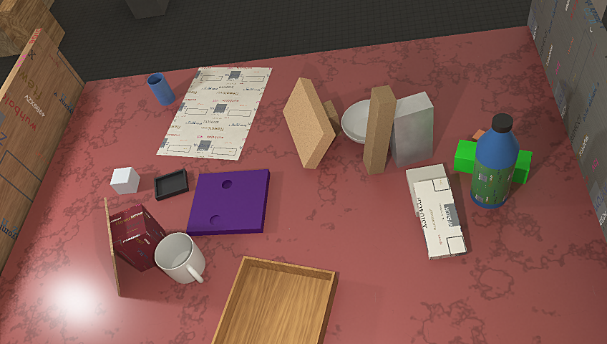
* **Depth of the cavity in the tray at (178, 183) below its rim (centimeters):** 0.9 centimeters
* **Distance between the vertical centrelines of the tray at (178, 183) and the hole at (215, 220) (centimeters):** 16.2 centimeters
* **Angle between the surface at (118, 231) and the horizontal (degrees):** 0 deg
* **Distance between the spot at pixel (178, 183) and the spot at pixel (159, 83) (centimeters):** 27.5 centimeters
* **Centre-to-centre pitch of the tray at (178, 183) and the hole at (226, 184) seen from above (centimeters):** 13.7 centimeters
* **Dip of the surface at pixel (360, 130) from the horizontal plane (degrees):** 0 deg
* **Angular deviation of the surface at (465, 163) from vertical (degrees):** 1 deg
